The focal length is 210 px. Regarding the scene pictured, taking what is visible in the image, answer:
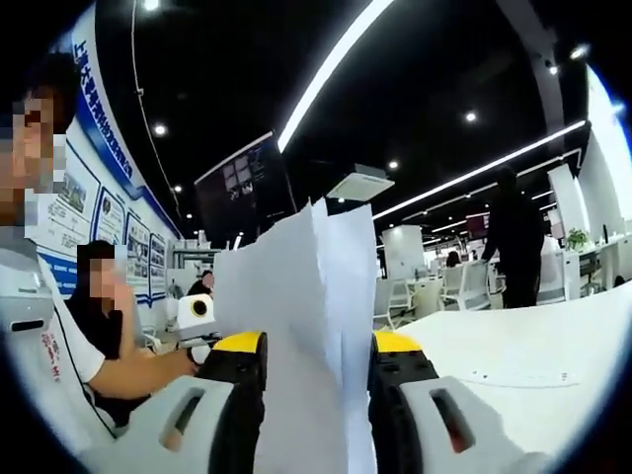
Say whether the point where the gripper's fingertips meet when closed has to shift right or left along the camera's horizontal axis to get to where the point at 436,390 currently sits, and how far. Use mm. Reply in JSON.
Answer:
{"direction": "right", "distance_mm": 31}

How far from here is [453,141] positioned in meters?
2.658

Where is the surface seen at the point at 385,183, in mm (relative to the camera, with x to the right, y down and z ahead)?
(1189, -969, 3347)

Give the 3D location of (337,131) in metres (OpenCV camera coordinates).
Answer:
(0.296, -1.531, 2.666)

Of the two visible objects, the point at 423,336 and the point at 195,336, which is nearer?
the point at 195,336

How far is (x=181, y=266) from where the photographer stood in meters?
4.459

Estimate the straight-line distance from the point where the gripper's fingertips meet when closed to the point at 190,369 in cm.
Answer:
27.6

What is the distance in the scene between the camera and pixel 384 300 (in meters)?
2.199

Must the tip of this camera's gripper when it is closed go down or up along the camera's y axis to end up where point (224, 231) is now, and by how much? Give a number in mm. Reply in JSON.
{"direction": "up", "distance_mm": 94}

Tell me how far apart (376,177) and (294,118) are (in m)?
1.824

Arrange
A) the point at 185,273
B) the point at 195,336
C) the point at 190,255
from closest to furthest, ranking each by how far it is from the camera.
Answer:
the point at 195,336 < the point at 185,273 < the point at 190,255

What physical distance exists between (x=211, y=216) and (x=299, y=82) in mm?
1789

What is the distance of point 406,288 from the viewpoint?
10.501 feet

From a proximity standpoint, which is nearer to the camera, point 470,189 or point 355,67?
point 355,67

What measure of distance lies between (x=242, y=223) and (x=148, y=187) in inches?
116.36

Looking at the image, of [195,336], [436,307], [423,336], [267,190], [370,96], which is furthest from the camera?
[436,307]

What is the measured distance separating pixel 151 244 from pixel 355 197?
389.2cm

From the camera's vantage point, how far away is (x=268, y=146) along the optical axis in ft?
2.487

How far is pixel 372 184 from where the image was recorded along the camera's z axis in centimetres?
337.5

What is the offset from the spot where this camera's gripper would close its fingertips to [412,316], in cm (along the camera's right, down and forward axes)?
(173.3, 134.7, 318.7)

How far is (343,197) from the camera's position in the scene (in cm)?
392.4

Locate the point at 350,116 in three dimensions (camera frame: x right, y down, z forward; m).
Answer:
(0.441, -1.620, 2.358)

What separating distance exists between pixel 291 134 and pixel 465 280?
2386 mm

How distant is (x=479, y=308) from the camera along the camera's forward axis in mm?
1530

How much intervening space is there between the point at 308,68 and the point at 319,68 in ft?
1.548

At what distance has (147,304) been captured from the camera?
7.591ft

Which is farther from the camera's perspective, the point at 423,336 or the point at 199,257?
the point at 199,257
